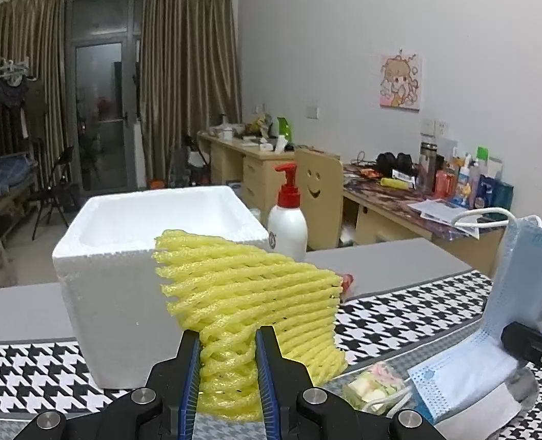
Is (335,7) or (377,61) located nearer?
(377,61)

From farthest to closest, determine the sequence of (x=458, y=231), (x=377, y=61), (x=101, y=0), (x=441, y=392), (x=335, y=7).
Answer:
1. (x=101, y=0)
2. (x=335, y=7)
3. (x=377, y=61)
4. (x=458, y=231)
5. (x=441, y=392)

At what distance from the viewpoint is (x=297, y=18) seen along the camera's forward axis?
7.491 feet

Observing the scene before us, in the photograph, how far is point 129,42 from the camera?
310.3 centimetres

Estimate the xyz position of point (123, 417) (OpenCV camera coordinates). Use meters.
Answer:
(-0.034, 0.047, 0.059)

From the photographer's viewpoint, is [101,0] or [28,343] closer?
[28,343]

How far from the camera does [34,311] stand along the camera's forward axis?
1.161ft

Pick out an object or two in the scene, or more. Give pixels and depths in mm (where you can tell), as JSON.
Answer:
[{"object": "small clear packet", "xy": [374, 384]}, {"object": "pump bottle", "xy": [287, 221], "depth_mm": 375}, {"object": "white foam box", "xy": [123, 267], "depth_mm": 219}, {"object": "desk", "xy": [31, 313], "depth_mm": 348}]

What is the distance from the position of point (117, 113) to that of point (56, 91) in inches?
32.67

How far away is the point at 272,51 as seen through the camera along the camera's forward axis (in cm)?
278.2

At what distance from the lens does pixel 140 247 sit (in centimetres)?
22.3

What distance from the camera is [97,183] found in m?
3.499

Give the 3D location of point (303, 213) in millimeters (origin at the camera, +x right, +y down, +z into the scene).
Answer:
(149, -31, 1432)

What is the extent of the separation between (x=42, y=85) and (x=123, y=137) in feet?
4.052

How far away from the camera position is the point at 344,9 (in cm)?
174.4

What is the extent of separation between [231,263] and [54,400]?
0.284 meters

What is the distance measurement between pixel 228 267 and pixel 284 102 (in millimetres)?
2831

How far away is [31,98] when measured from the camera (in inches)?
93.66
